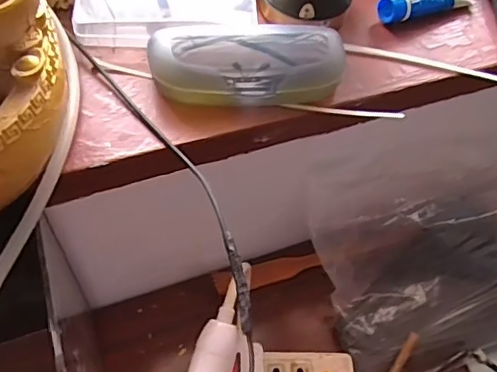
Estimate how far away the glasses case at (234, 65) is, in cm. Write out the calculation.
Edges: (147, 61), (345, 61)
Actual span ~ 15.4 cm
Span in pixels = 345 - 147 = 198 px
Focal length ~ 520 px
Distance from the camera = focal length * actual span / span in pixels = 520 * 15.4 / 198 = 40.4 cm
